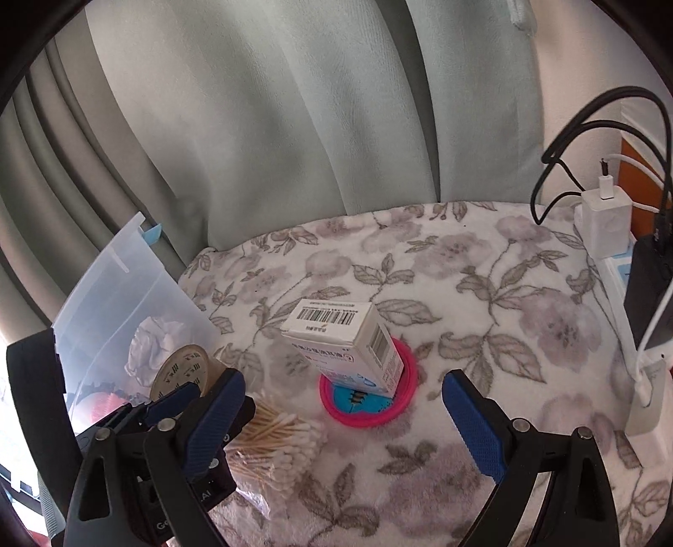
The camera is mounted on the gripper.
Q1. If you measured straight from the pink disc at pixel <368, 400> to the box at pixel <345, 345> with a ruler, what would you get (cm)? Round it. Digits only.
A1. 7

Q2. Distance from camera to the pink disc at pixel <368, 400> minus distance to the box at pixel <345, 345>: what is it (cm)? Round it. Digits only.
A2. 5

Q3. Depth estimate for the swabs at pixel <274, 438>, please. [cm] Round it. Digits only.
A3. 14

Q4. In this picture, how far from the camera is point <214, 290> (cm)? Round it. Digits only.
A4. 35

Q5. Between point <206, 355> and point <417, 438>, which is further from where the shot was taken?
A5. point <206, 355>

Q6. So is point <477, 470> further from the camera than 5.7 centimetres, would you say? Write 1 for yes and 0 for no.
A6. 1

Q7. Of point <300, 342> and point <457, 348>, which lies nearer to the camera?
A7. point <300, 342>

